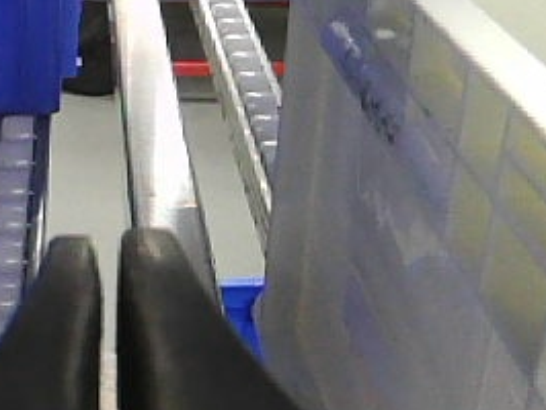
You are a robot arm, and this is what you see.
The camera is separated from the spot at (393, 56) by 28.2 centimeters.
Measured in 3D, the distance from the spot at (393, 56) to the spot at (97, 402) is 18.8 centimeters.
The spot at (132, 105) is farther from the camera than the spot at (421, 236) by 39.3 centimeters.
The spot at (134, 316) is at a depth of 9.9 centimeters.
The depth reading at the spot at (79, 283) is 10.2 centimeters.
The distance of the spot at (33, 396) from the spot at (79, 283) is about 2.1 centimeters.
